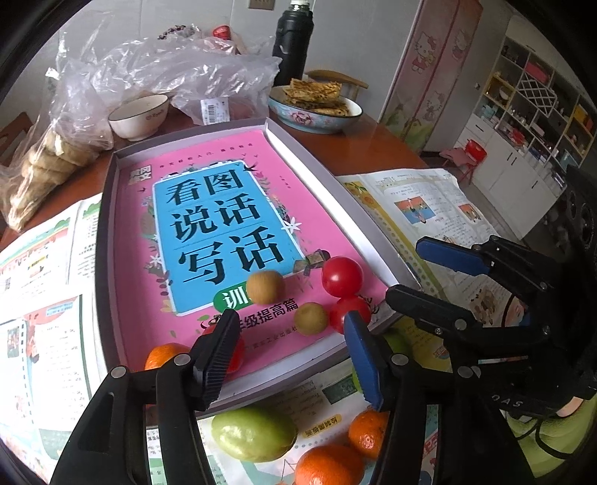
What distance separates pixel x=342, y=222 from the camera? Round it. From the viewpoint of this photo, pixel x=342, y=222 is 9 in away.
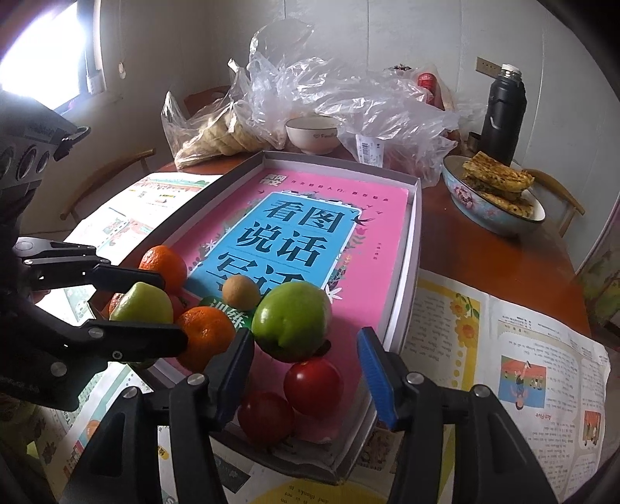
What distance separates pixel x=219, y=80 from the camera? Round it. From the viewpoint of this photo, pixel x=219, y=80 is 38 in away.
